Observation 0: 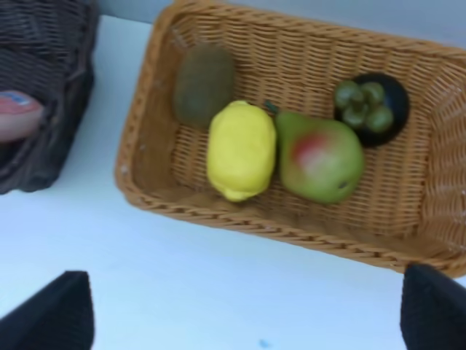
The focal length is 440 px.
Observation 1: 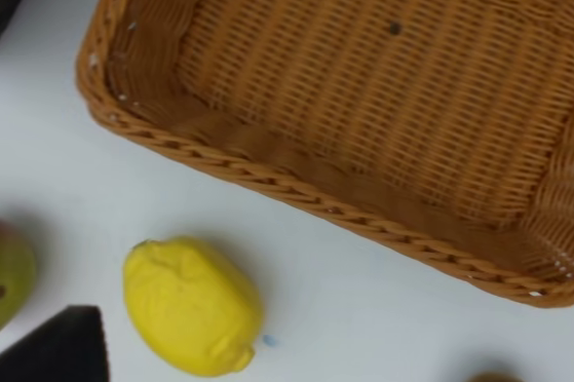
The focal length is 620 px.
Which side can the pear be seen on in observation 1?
left
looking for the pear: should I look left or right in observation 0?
right
